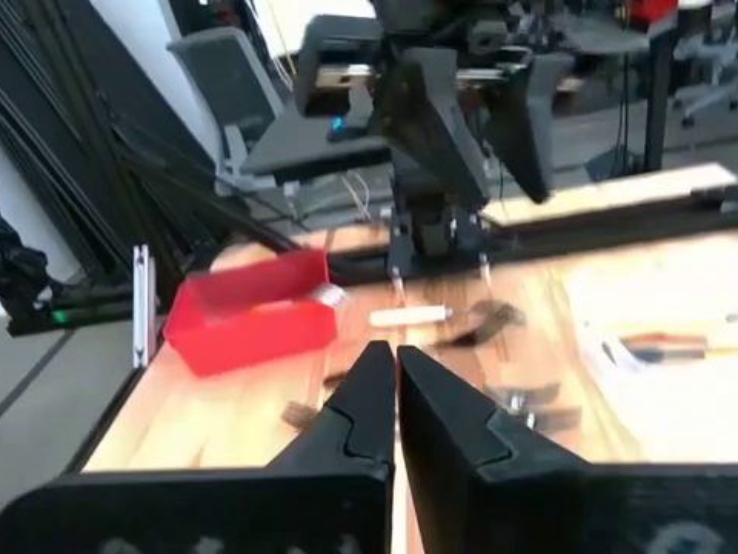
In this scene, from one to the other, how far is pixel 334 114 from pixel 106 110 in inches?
15.71

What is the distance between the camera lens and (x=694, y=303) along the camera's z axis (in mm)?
478

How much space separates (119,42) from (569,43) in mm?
3232

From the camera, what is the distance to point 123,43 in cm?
286.8

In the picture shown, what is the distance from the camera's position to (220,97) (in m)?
2.11

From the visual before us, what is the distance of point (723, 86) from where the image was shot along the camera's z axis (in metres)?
3.04

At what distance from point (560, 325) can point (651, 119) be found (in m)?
2.42

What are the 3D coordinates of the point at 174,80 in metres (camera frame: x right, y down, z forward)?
(-1.221, -1.230, 3.068)

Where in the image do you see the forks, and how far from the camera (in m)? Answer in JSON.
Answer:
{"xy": [478, 323], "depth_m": 0.532}

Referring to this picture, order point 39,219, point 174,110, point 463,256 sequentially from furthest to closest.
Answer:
point 174,110
point 39,219
point 463,256

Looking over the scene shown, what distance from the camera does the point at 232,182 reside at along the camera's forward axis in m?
2.23

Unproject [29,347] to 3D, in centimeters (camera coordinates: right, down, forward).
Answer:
(-170.5, 35.1, 243.5)

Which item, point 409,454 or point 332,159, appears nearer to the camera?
point 409,454

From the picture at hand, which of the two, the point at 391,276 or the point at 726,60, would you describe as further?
the point at 726,60

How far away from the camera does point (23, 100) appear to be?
2.38 m

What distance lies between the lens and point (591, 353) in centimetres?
42.7

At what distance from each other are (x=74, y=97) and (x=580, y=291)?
1.947 feet

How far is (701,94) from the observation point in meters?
3.08
